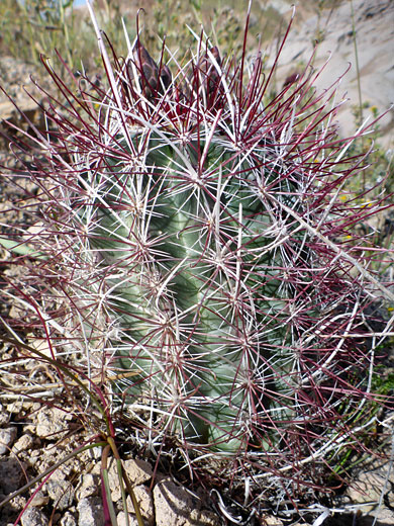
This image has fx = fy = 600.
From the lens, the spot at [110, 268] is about 0.243 meters away.
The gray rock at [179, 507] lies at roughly 0.249 meters from the camera.
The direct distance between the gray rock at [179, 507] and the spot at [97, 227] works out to 0.120 meters.
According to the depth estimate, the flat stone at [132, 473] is 0.256 meters from the camera.
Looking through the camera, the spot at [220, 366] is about 0.252 meters away.
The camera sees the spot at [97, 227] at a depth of 0.245 meters.
